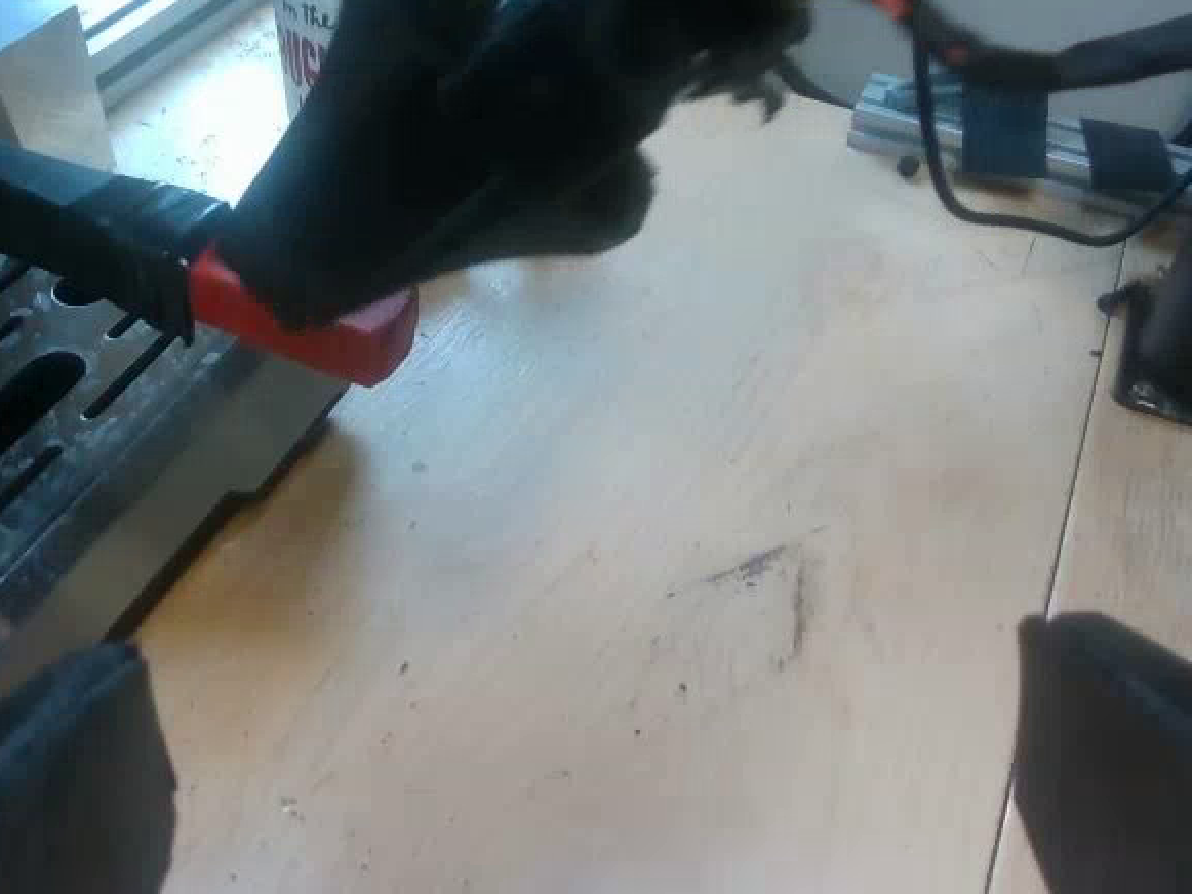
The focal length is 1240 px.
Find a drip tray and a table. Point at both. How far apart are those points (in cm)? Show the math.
Drip tray: pixel (3, 423), depth ~ 37.0 cm
Table: pixel (700, 525), depth ~ 42.4 cm
Gap across the image ~ 21.5 cm
Depth gap = 42.4 - 37.0 = 5.4 cm
Straight-line distance = sqrt(gap across the image**2 + depth gap**2) = sqrt(21.5**2 + 5.4**2) = 22.2 cm
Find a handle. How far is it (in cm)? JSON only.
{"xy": [64, 218], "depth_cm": 27.4}
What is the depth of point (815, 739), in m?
0.367
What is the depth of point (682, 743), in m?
0.364
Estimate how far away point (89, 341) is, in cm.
39.2
